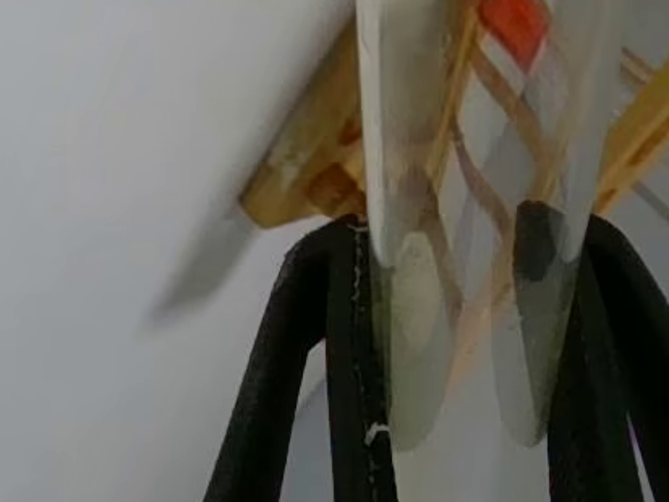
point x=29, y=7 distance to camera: 20.6 centimetres
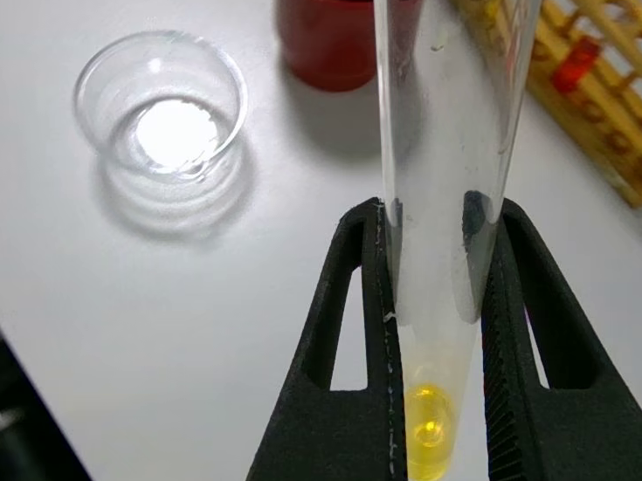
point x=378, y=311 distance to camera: 10.9 centimetres
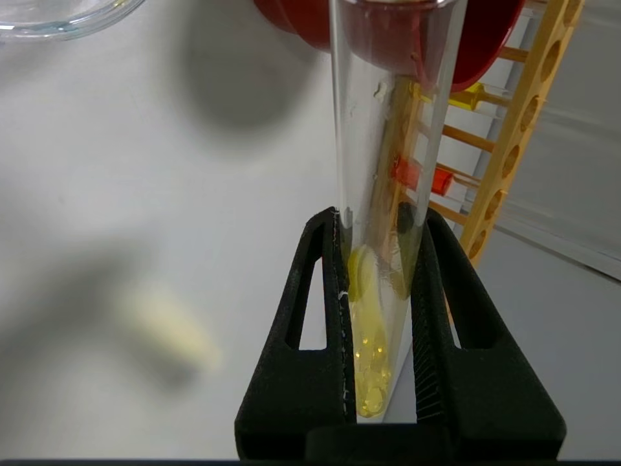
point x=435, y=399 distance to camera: 8.4 centimetres
